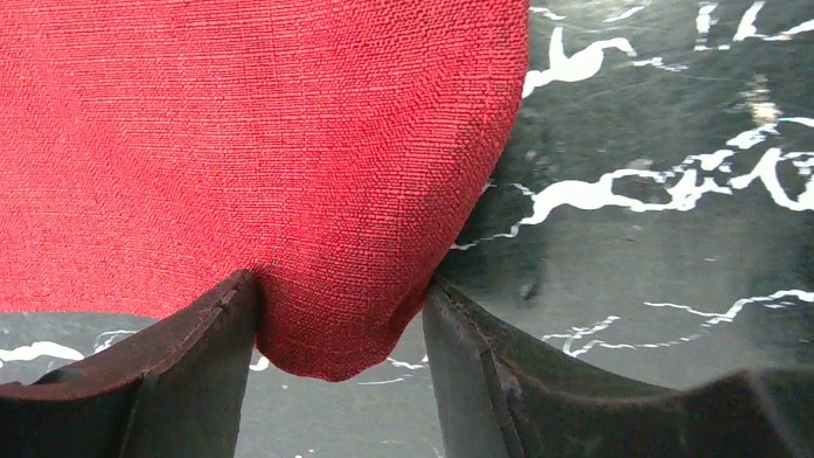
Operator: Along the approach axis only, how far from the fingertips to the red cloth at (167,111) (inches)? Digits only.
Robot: 1.5
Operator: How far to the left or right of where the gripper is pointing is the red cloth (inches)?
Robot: left 2.0
